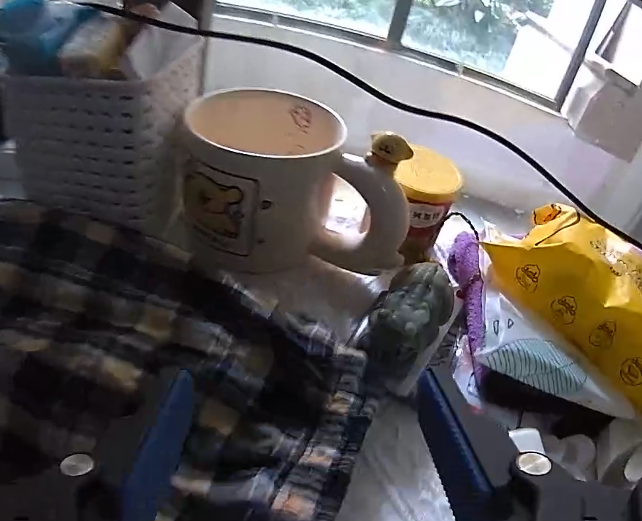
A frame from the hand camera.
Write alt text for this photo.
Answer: A cluttered surface by a window holds a big mug, plaid fabric and assorted packages, with gripper jaws in the foreground.
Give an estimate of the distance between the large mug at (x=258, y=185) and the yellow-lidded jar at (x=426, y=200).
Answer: The large mug at (x=258, y=185) and the yellow-lidded jar at (x=426, y=200) are 99mm apart.
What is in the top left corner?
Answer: It is a pale woven-look basket with some items in it.
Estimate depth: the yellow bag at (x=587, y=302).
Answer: The depth at the yellow bag at (x=587, y=302) is 206mm.
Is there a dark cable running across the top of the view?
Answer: Yes, there is.
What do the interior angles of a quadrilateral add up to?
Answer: They add up to 360 degrees.
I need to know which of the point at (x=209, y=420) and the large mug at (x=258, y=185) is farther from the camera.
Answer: Given the point at (x=209, y=420) and the large mug at (x=258, y=185), the farther one from the lens is the large mug at (x=258, y=185).
